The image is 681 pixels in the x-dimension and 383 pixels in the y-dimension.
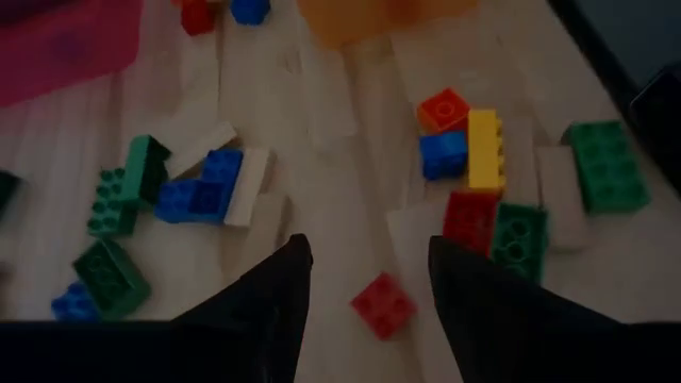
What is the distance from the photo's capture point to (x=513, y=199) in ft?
0.794

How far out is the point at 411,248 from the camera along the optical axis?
0.257 m

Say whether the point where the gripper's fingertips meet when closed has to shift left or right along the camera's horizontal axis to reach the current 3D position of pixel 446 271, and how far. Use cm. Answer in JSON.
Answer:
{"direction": "right", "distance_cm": 1.8}

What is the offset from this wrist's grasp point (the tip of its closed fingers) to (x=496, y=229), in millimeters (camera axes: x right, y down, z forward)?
(91, 4, 118)

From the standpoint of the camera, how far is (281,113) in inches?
13.17

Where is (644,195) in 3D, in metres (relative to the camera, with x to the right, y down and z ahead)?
(0.195, 0.000, 0.221)

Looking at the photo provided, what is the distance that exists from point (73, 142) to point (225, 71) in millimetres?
187

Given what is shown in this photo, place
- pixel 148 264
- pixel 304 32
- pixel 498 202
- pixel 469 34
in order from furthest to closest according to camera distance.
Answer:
pixel 304 32
pixel 469 34
pixel 148 264
pixel 498 202

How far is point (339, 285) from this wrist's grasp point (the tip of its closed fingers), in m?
0.155

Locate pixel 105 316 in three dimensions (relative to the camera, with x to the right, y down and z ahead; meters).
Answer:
(-0.183, 0.094, 0.263)

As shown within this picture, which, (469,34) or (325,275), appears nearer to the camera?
(325,275)

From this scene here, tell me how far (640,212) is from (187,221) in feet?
1.133

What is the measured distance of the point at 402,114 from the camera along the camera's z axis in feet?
1.005

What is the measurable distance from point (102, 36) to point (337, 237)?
1.402 ft

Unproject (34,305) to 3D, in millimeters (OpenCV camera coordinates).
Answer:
(-275, 99, 304)

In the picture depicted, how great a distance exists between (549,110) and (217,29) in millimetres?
366

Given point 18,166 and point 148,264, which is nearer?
point 148,264

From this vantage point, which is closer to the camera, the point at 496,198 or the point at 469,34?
the point at 496,198

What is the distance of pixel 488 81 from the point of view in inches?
11.88

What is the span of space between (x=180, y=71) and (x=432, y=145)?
30.5 cm

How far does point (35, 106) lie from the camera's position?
41.9 cm

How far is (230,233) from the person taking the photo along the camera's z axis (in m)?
0.293

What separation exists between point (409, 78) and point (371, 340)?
0.753 feet

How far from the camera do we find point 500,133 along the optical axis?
0.261m

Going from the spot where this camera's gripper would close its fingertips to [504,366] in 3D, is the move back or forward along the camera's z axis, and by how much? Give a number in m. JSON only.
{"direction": "back", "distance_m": 0.042}

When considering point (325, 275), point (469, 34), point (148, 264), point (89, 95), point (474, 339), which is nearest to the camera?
point (474, 339)

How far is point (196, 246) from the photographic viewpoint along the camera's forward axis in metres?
0.295
